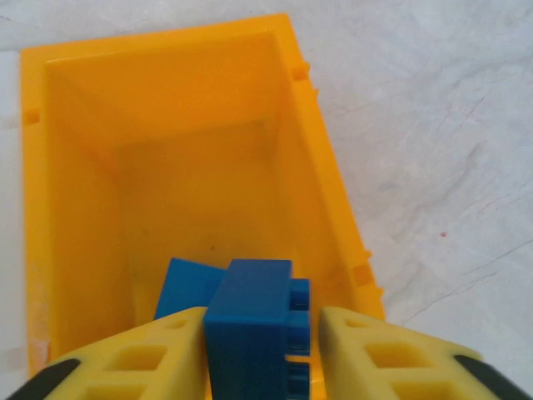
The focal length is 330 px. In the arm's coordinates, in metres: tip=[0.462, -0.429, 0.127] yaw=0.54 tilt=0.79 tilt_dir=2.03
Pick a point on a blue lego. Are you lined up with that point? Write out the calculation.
Blue lego: at (251, 326)
Spot straight below the gripper: (264, 324)
Offset right in the image: about -0.005 m
Offset up in the image: about 0.001 m
Image right, in the arm's axes = (cos(yaw), sin(yaw)) = (cos(0.54), sin(0.54)) = (0.858, 0.514)
Image up, in the arm's axes = (-sin(yaw), cos(yaw)) = (-0.514, 0.858)
Move = offset right * image right + offset up * image up = -0.005 * (0.858, 0.514) + 0.001 * (-0.514, 0.858) = (-0.005, -0.002) m
Goal = tip + move = (0.462, -0.429) + (-0.005, -0.002) = (0.457, -0.431) m
Distance to move = sqrt((-0.005)^2 + (-0.002)^2) = 0.005 m
Lined up (within 0.02 m)? 0.005 < 0.02, so yes
